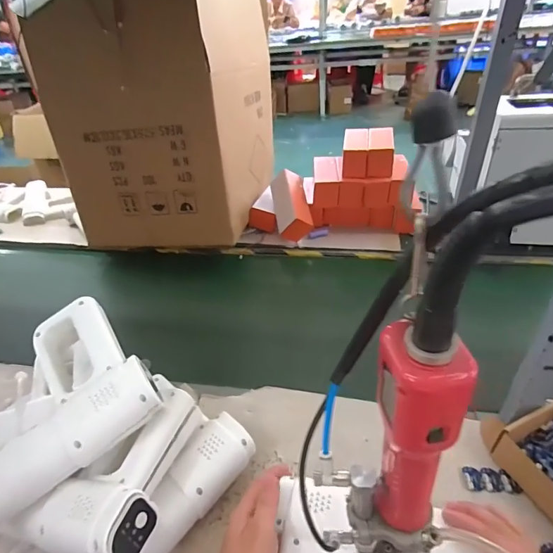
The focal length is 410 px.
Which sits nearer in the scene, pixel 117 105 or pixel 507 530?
pixel 507 530

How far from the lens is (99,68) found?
0.764 metres

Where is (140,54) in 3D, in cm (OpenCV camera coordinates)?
(-25.2, -41.0, 75.5)

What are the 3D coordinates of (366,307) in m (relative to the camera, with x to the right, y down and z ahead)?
(0.208, 0.072, 0.954)

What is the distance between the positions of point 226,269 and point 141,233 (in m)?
0.216

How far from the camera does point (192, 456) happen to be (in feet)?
1.574

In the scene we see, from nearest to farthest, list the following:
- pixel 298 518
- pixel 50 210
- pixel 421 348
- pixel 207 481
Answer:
pixel 421 348, pixel 298 518, pixel 207 481, pixel 50 210

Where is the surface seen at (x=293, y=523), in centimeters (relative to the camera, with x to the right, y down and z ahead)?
(1.7, 25.1, 40.9)

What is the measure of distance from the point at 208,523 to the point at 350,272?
0.618 m

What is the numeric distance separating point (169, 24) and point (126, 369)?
0.616 meters

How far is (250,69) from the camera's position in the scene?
3.306ft

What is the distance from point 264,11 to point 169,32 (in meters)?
0.548

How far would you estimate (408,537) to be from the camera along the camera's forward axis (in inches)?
10.43

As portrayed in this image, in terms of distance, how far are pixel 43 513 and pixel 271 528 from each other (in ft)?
0.768

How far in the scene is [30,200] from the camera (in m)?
1.236

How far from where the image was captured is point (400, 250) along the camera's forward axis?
3.070 feet

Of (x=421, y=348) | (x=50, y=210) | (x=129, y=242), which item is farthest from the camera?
(x=50, y=210)

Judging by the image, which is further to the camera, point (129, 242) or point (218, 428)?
point (129, 242)

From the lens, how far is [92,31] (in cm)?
72.3

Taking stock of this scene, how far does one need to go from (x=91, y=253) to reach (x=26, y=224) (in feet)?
1.032

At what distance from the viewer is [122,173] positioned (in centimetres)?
86.4

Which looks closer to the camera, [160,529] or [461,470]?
[160,529]

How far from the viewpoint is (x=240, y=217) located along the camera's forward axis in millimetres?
939
